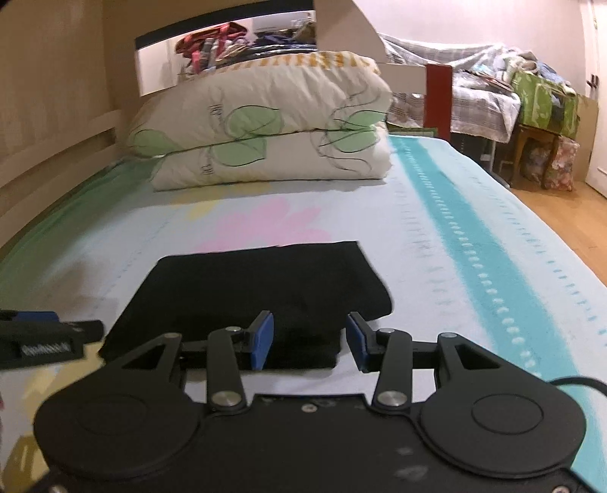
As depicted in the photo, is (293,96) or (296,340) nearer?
(296,340)

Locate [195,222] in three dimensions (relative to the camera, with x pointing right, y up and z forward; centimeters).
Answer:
(-23.2, 5.5, 53.4)

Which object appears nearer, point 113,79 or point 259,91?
point 259,91

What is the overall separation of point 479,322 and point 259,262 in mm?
295

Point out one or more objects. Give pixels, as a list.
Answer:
- wood floor (562,224)

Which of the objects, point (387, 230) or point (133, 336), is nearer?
point (133, 336)

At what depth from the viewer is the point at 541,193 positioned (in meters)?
1.410

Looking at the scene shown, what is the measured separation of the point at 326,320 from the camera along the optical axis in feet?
0.922

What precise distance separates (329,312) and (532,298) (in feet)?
0.937

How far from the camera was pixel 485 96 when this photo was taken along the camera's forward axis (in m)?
1.142

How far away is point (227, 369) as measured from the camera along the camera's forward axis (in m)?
0.067

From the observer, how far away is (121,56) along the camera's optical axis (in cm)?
80.2

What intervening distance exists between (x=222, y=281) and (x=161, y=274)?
0.353 ft

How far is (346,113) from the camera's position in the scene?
0.567 m

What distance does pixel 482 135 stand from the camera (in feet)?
4.119

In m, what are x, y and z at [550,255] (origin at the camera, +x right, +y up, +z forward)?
(0.421, -0.010, 0.362)

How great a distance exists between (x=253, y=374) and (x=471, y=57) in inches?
85.05

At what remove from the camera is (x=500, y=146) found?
149.2cm
